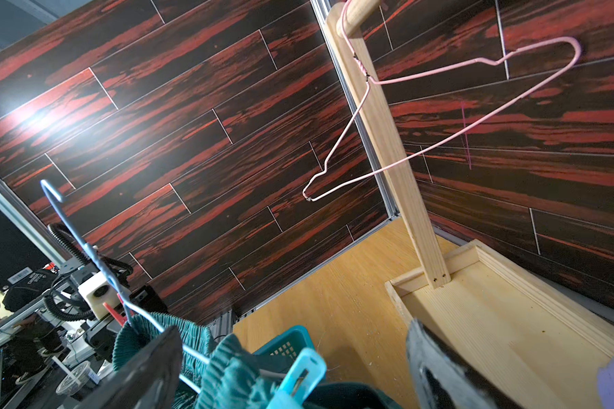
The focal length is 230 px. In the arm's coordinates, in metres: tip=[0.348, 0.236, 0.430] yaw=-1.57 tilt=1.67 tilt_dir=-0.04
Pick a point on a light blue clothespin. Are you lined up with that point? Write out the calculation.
Light blue clothespin: at (299, 377)
Going straight down, the gripper lands: below the picture
Gap right in the picture: about -0.013 m
Gap up in the picture: about 0.011 m
Picture right, in the arm's axes = (cos(yaw), sin(yaw)) = (cos(-1.57), sin(-1.57)) = (0.001, -1.000)
Picture up, in the arm's axes = (-sin(yaw), cos(yaw)) = (1.000, 0.001)
Move = gap right * picture right + gap up * picture up = -0.013 * (0.001, -1.000) + 0.011 * (1.000, 0.001) = (0.011, 0.013) m
Goal = tip + move = (0.348, 0.236) + (0.011, 0.013) = (0.359, 0.249) m
Distance to move = sqrt(0.011^2 + 0.013^2) = 0.017 m
Lined up (within 0.02 m)? 0.017 < 0.02, so yes
